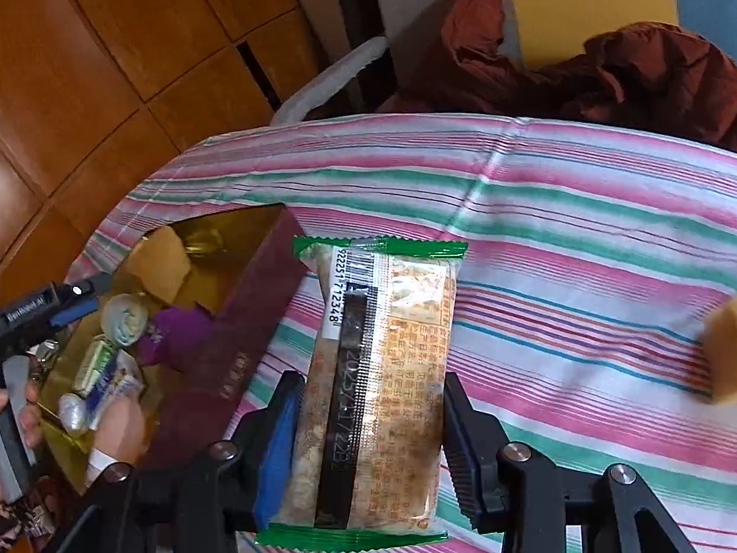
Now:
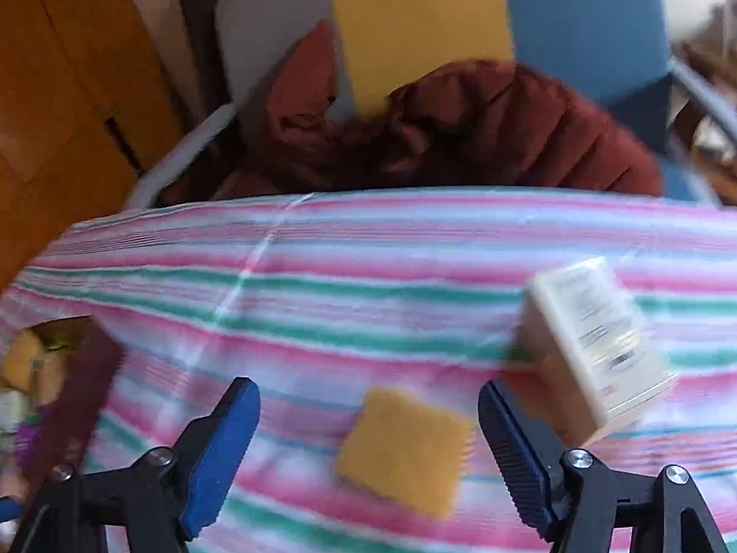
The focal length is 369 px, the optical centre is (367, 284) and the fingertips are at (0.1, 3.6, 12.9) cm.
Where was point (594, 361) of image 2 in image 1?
out of view
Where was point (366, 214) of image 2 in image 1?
[604, 144]
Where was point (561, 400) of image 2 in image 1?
out of view
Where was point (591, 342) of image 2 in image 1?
out of view
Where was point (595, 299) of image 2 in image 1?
out of view
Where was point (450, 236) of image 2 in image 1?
[690, 179]
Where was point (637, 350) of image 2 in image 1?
out of view
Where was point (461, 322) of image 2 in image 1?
[725, 258]
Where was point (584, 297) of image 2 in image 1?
out of view
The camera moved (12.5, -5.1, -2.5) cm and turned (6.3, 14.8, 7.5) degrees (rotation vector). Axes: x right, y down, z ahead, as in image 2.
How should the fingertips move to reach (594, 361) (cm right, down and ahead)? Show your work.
Match in image 1: out of view, so can't triangulate
Depth ≈ 15.3 cm
Right of the camera ≈ 11.1 cm
Down from the camera ≈ 3.8 cm
From the fingertips = (right, down, depth) - fingertips = (11.1, 3.8, 15.3) - (0.1, 3.6, 12.9) = (11.0, 0.2, 2.4) cm
Between the fingers? no
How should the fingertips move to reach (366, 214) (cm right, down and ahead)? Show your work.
Match in image 1: (604, 144)
Lens distortion: too large to triangulate
Depth ≈ 35.0 cm
Right of the camera = (x - centre x) × depth / focal length = (366 - 367) × 35.0 / 369 = -0.1 cm
Down from the camera = (y - centre y) × depth / focal length = (214 - 284) × 35.0 / 369 = -6.6 cm
From the fingertips = (right, down, depth) - fingertips = (-0.1, -6.6, 35.0) - (0.1, 3.6, 12.9) = (-0.2, -10.2, 22.1) cm
Between the fingers? no
